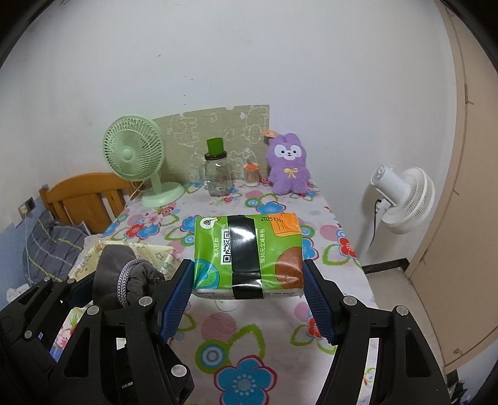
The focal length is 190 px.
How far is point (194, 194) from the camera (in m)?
0.66
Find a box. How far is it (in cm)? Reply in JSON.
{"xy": [155, 249], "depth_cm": 28.9}
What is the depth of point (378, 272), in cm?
108.8
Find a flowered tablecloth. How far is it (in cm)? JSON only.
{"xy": [249, 358], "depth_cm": 21.8}
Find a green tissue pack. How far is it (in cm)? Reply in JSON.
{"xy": [247, 254], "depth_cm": 11.6}
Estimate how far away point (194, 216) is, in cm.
53.8
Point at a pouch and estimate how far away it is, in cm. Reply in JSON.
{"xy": [124, 274], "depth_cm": 9.8}
